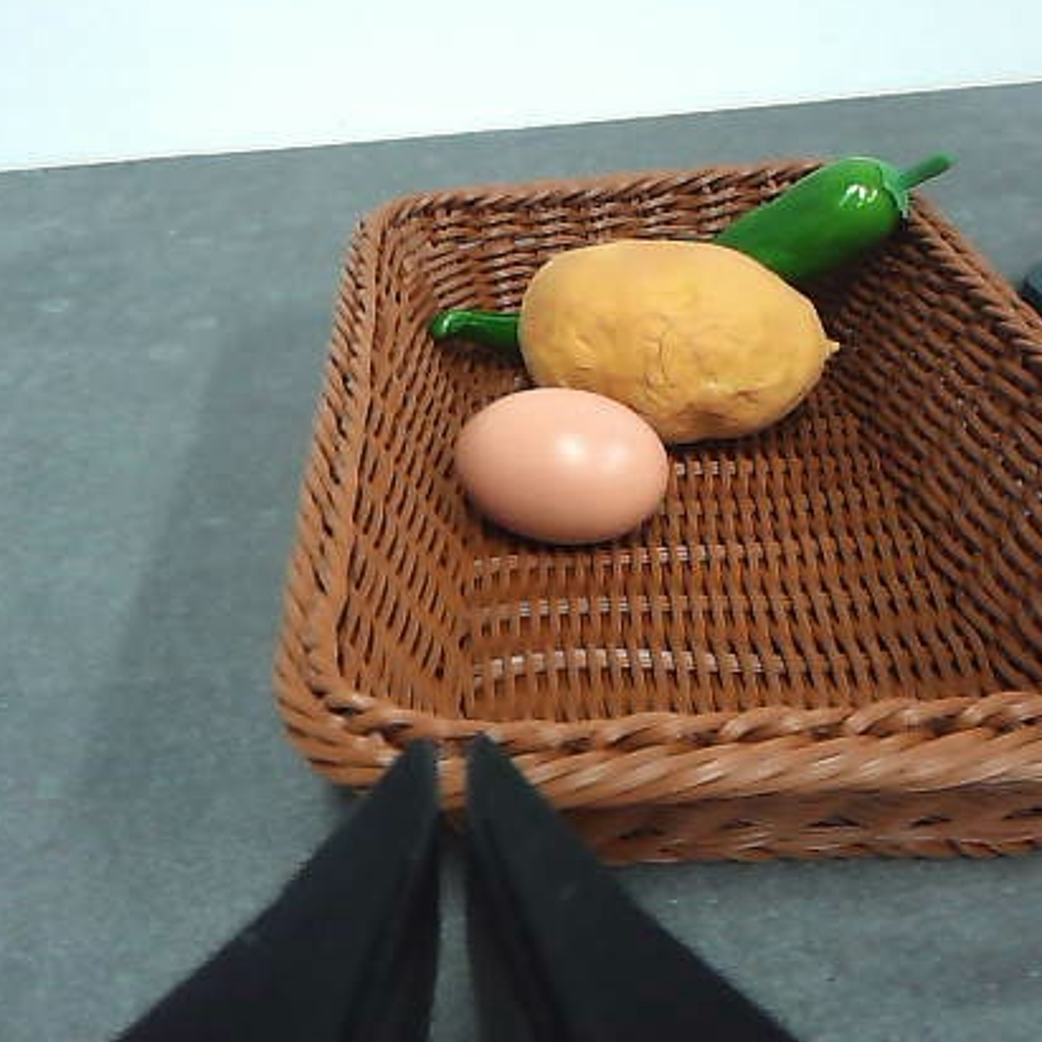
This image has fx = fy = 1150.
With pixel x increasing to the right, is the wicker basket seen at (921,619)'s x-coordinate minus the image centre's x positive or negative?
Positive.
Switching this landscape shot to portrait by rotating it 90 degrees to the right, is the green pepper seen at (842,209) below or above the pink egg seen at (566,467)?
Below.
If the image were flipped top to bottom before planning, on which side, left or right, would the wicker basket seen at (921,619) appear?
Right.
Would it be a mistake to describe the green pepper seen at (842,209) as being to the right of the pink egg seen at (566,467) in this photo?
No.
If pixels are streamed from the bottom row upward, does the green pepper seen at (842,209) arrive after the pink egg seen at (566,467)?
Yes.
